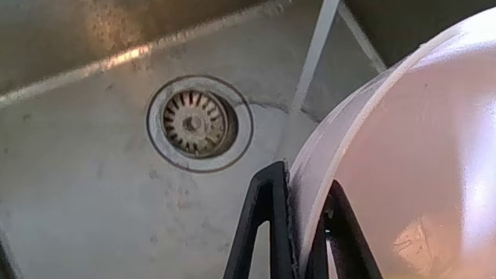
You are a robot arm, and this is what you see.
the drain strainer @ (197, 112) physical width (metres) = 0.113
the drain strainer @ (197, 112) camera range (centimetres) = 56.4
